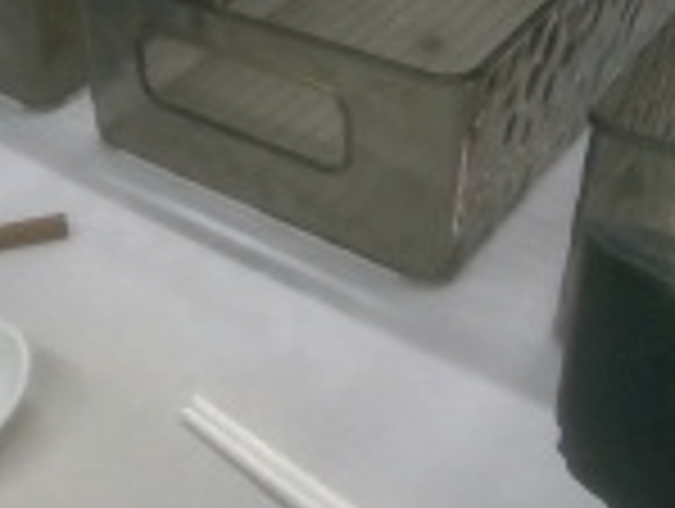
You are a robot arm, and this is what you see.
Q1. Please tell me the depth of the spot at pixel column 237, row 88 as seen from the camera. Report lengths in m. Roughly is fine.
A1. Roughly 0.33 meters.

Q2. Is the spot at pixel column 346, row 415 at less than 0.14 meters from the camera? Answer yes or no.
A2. No.

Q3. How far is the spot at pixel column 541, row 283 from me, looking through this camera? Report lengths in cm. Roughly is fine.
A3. Roughly 32 centimeters.

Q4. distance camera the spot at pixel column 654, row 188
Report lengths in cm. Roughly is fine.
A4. Roughly 25 centimeters.

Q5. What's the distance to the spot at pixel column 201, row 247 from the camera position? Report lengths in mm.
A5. Roughly 330 millimeters.

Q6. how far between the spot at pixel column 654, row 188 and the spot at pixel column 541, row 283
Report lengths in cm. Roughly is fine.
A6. Roughly 7 centimeters.

